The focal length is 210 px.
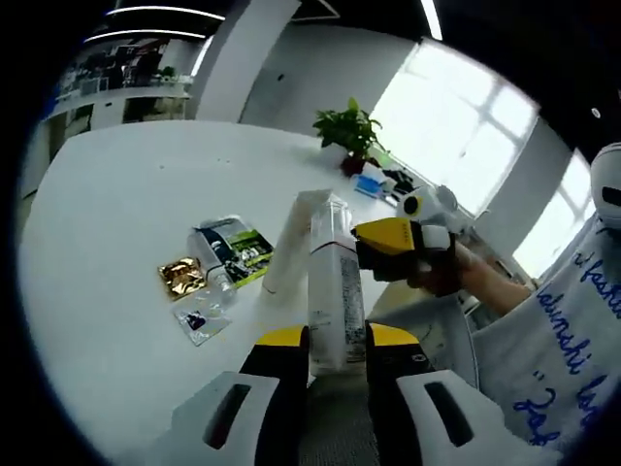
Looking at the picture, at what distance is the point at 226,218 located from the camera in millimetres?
377

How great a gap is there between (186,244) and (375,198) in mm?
822

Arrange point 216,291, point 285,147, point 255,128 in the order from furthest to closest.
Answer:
point 255,128 > point 285,147 > point 216,291

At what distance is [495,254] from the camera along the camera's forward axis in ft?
5.764

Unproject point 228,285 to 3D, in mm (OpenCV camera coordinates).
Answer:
(-142, 65, 256)

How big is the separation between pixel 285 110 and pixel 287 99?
0.172 m

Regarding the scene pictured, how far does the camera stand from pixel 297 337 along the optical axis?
91 millimetres

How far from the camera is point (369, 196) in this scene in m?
0.925

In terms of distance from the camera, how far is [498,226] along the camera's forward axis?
176.2cm

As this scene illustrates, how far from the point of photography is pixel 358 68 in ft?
6.268

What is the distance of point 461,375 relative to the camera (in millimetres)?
151

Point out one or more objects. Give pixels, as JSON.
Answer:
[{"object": "clear-capped spray bottle", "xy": [332, 282]}, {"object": "desk", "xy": [107, 243]}]

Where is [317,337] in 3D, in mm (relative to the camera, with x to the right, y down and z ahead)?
(-7, 53, 102)

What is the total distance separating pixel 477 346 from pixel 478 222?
2.288 meters

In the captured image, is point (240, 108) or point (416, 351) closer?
point (416, 351)

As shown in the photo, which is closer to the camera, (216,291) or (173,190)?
(216,291)

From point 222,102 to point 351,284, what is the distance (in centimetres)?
294.8

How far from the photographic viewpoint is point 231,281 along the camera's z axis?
26.4cm
